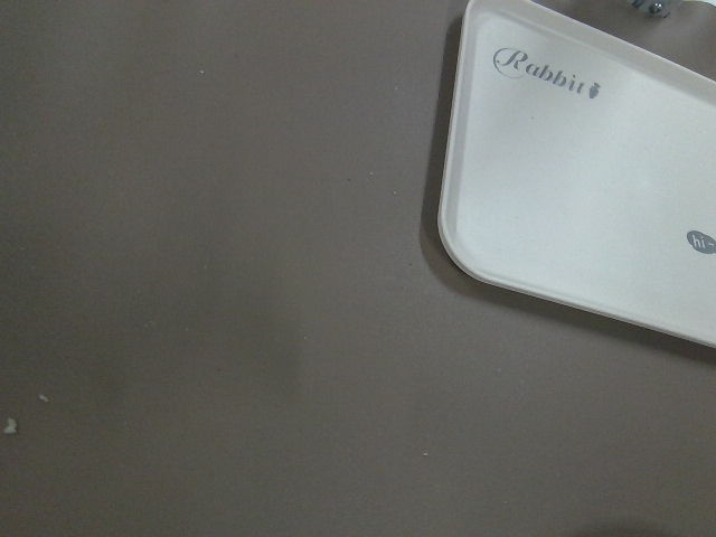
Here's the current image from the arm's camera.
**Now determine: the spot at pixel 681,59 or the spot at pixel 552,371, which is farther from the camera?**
The spot at pixel 681,59.

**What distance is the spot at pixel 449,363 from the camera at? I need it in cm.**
27.9 cm.

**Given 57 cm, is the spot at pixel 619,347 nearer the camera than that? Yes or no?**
Yes.

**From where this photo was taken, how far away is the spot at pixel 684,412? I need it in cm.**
31.4 cm.

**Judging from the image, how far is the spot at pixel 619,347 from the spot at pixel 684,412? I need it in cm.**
5.6 cm.

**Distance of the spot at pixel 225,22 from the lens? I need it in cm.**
30.5 cm.

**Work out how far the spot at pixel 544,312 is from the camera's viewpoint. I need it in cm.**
30.7 cm.

